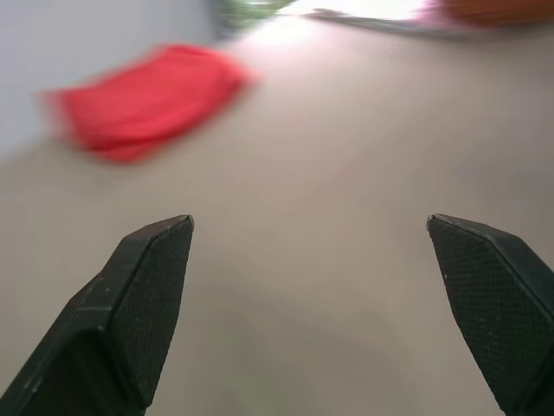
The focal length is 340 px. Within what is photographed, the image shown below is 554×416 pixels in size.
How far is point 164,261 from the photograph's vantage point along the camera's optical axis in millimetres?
78

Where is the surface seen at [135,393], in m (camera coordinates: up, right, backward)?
(-0.035, -0.027, -0.064)

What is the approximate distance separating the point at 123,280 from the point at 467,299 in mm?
77

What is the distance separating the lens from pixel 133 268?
65 millimetres

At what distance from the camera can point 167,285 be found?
3.09 inches

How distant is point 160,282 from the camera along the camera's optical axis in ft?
0.245

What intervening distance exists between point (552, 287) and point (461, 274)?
2.3cm

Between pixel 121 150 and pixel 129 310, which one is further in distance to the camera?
pixel 121 150

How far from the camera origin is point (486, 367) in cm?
7.3

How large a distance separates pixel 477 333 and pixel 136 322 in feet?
0.240

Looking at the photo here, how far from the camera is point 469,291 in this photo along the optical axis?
0.263ft

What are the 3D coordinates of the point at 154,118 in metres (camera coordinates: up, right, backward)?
(0.104, -0.139, -0.387)

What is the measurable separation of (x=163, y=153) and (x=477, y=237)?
36.3 centimetres

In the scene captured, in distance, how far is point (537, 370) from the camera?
0.197ft

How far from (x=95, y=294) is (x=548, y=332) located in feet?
0.256

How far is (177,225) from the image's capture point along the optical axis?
0.290 ft

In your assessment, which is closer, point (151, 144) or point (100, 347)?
point (100, 347)

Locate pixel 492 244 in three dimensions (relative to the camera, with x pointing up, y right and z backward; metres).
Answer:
(-0.008, 0.046, -0.073)

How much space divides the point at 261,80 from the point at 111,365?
44.8cm

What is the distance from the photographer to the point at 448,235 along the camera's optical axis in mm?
91
